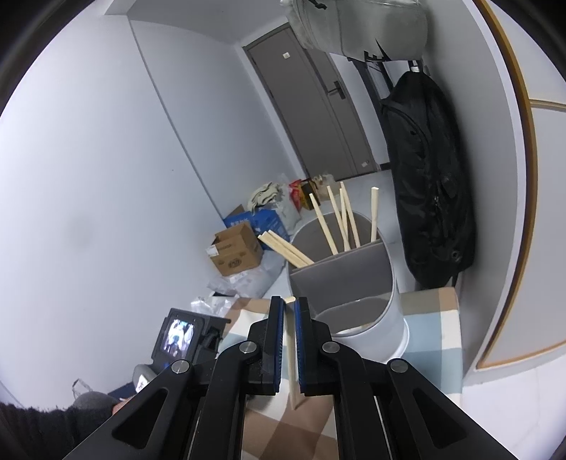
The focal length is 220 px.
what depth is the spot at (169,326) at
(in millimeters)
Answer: 216 mm
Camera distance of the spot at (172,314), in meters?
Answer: 0.230 m
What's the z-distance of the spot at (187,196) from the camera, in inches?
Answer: 48.9 in
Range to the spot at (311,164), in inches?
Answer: 99.0 in
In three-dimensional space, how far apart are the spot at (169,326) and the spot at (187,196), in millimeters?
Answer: 1164 mm
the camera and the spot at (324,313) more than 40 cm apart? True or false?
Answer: false
